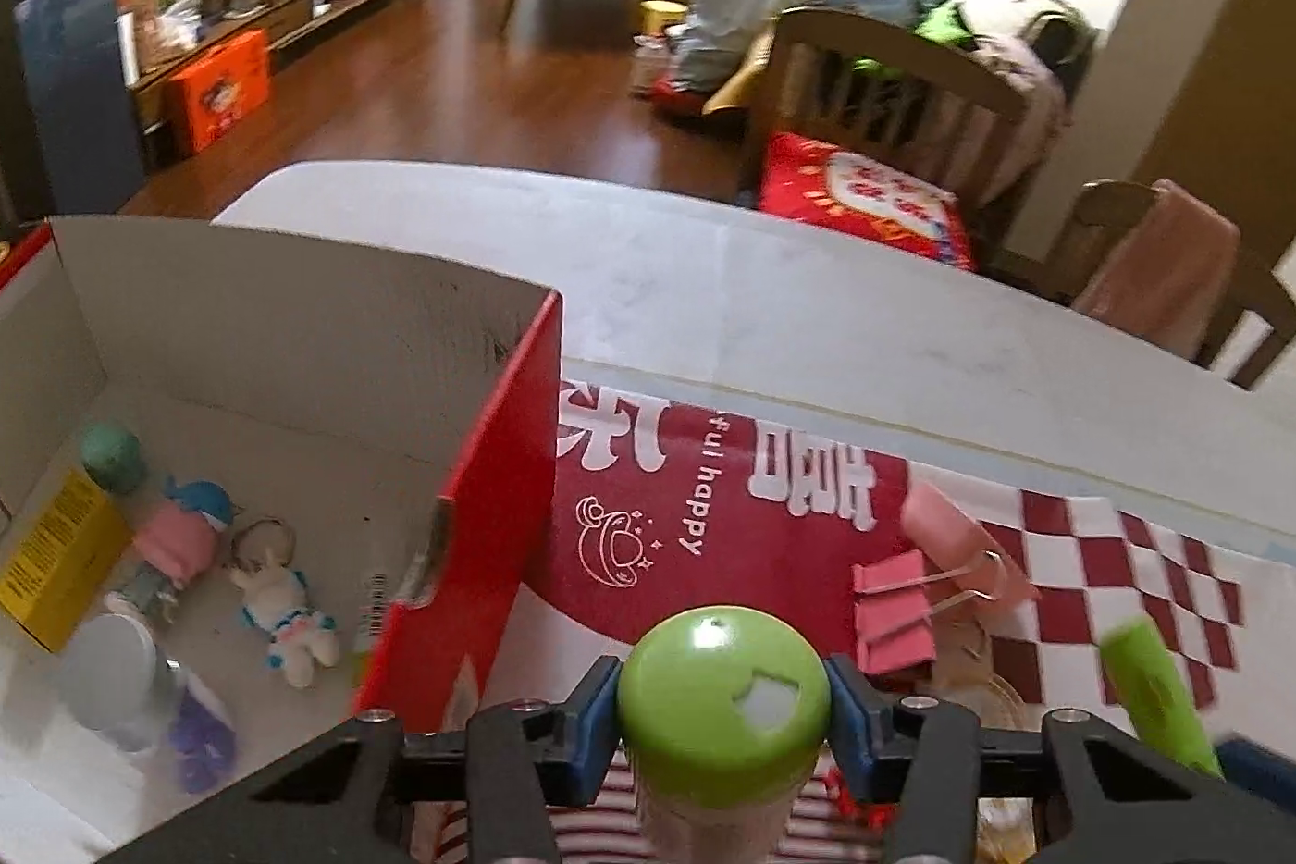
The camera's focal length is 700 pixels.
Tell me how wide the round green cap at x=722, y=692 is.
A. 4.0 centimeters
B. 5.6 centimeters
A.
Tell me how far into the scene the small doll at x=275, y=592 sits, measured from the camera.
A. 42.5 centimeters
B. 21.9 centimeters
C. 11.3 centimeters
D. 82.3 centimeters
B.
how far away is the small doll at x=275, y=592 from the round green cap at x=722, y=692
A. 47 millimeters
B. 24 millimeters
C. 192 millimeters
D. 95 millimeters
C.
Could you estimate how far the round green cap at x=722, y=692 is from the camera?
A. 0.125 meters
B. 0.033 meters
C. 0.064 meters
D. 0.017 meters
A.
